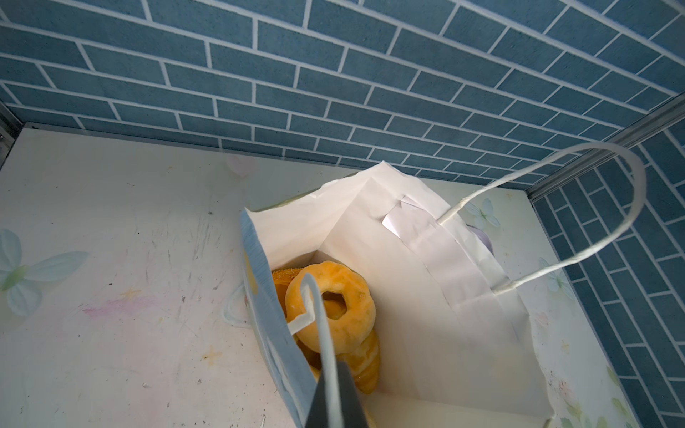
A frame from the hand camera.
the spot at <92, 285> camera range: 320 mm
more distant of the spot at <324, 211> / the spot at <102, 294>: The spot at <102, 294>
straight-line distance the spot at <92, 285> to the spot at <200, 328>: 149 mm
